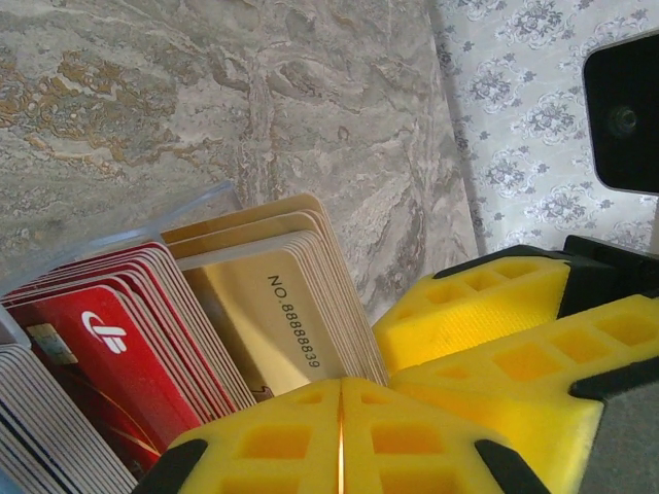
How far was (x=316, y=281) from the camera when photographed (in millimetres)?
85

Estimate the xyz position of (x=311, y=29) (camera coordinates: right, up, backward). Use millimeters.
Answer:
(-16, 153, -281)

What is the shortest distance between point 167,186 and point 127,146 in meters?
0.024

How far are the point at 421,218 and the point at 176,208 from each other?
268mm

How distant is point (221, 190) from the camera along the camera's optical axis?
0.213 meters

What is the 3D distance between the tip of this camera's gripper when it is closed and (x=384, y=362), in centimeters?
1.8

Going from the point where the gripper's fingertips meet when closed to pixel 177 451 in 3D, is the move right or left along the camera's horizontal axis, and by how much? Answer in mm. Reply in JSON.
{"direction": "left", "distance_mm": 25}

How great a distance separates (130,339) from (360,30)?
1.079 ft

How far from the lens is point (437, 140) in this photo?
448mm

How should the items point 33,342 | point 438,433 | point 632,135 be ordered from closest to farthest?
point 438,433 → point 33,342 → point 632,135

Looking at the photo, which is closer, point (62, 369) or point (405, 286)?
point (62, 369)

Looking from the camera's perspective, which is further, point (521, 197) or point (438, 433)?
point (521, 197)

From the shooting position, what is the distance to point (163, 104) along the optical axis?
18.9cm

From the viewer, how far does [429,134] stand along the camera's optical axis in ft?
1.422

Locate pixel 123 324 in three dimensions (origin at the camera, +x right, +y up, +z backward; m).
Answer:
(-0.040, -0.015, -0.076)

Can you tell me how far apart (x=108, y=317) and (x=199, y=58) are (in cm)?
17.3

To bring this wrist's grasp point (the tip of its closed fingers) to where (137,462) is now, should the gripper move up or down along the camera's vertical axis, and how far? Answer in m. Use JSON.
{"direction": "down", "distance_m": 0.017}

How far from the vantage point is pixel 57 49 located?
0.508 ft

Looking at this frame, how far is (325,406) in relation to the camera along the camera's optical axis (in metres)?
0.074

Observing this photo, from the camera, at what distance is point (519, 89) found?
50.6 centimetres

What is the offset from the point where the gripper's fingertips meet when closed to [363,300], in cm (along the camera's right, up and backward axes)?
(2.1, -0.5, -22.0)

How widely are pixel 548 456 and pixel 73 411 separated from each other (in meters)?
0.094

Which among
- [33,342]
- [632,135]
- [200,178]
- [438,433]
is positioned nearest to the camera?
[438,433]

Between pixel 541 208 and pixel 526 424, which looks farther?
pixel 541 208

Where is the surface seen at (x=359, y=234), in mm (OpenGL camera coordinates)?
(20, 10, -313)

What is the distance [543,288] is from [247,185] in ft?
0.536

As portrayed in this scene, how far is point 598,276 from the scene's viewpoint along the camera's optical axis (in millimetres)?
119
